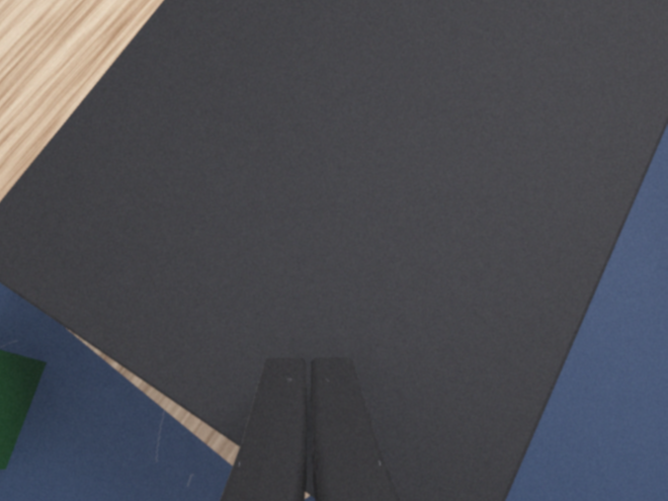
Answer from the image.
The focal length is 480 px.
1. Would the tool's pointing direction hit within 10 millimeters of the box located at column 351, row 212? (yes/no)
no
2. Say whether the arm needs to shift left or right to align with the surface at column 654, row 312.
Right, no doubt.
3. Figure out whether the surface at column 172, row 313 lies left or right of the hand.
Left, I think.
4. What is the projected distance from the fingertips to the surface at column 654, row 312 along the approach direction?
It's 38 millimeters.
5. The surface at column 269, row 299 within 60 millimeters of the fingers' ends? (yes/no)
yes
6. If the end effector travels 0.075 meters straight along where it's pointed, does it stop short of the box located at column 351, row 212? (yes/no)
no
